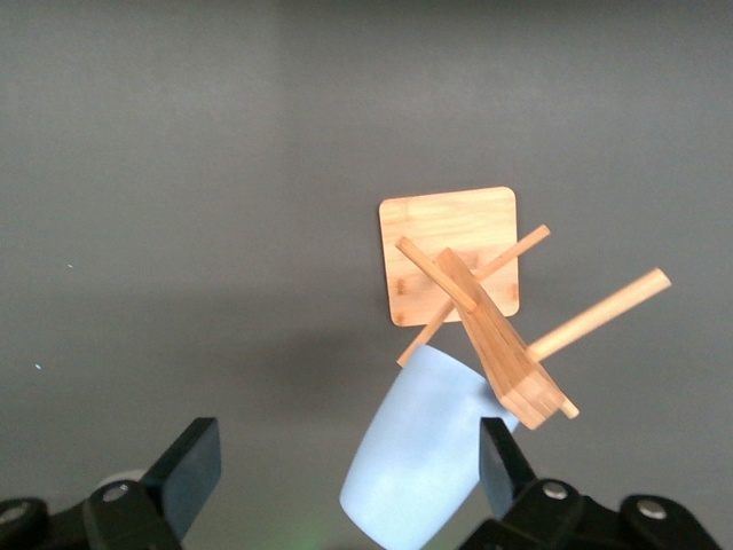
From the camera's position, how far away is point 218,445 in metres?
0.152

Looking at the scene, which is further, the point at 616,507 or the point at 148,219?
the point at 616,507

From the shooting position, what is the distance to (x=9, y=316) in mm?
589

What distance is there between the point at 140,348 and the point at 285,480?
27.7cm

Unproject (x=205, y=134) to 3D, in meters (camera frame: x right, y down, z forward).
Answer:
(-0.196, -0.169, 0.526)

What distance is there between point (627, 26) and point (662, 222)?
229 mm

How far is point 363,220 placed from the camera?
546mm

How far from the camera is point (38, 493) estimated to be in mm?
655

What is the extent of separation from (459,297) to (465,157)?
0.256 metres

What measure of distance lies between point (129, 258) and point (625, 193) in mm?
623

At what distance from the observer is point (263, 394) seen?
0.608 meters

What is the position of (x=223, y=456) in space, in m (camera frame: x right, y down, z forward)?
(-0.210, 0.258, 0.633)

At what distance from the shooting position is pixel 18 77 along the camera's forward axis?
1.692 feet

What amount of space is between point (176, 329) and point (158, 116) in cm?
26.9

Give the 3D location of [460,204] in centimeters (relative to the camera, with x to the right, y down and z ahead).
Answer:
(10.8, -8.6, 52.7)

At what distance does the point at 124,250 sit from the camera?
22.19 inches

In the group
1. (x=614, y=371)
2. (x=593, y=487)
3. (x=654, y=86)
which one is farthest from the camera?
(x=593, y=487)

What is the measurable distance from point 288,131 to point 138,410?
0.438m

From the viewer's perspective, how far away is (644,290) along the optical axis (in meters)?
0.214

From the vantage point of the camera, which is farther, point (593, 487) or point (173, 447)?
point (593, 487)

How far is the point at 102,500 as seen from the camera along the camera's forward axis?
0.103 metres

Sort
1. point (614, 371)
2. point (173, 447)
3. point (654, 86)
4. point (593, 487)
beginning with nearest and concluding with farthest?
point (173, 447) → point (654, 86) → point (614, 371) → point (593, 487)

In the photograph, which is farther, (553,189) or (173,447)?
(553,189)
